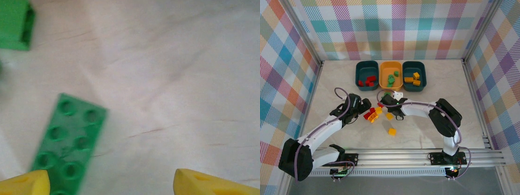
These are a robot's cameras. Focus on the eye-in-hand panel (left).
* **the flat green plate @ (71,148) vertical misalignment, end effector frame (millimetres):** up: 6
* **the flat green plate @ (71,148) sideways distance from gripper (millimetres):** left: 22
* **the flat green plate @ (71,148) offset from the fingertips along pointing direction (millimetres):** 16
